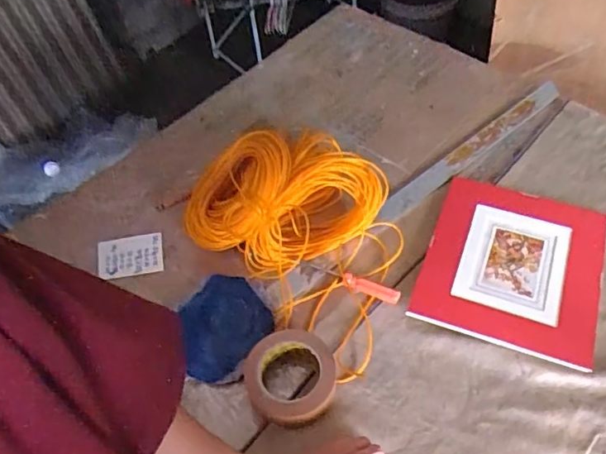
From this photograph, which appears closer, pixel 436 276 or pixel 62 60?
pixel 436 276

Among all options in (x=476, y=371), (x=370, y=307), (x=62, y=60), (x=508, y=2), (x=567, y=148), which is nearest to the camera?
(x=476, y=371)

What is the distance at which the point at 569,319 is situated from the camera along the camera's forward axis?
2.404ft

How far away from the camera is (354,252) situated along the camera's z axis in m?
0.848

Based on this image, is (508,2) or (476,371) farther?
(508,2)

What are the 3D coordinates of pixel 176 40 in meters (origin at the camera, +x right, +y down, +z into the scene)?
(-0.537, -0.789, 2.369)

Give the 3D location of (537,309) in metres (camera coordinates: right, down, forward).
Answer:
(0.328, 0.116, 0.746)

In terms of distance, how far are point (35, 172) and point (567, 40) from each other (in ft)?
6.014

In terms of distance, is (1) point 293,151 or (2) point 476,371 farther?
(1) point 293,151

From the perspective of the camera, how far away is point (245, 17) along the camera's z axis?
2049mm

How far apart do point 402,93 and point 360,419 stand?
65.3 cm

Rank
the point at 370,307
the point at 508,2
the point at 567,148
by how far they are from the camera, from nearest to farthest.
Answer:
the point at 370,307 → the point at 567,148 → the point at 508,2

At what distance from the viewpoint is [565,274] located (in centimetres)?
78.3

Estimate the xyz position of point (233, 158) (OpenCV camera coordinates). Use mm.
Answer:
(-109, -108, 867)

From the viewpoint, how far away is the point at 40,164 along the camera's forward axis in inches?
82.23

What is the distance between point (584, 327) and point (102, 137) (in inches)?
75.38

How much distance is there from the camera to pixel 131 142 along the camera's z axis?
2.131 m

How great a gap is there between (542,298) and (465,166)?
270mm

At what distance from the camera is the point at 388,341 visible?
746 mm

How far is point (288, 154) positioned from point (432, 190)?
255 mm

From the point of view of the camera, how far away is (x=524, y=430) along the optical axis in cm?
65.2

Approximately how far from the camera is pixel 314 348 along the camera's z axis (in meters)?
0.694

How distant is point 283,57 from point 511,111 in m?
0.478
